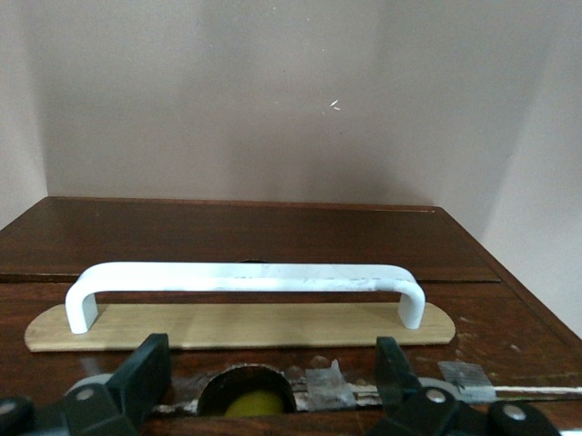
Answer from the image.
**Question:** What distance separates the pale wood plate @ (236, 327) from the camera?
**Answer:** 170 mm

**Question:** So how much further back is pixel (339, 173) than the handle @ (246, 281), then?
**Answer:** 160 mm

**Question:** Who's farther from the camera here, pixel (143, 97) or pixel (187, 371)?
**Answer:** pixel (143, 97)

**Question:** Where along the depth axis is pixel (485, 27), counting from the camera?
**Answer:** 267 mm

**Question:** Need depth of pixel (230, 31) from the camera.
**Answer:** 253 mm

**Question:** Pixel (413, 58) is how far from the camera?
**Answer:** 273 mm

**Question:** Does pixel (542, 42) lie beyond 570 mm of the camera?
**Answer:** no

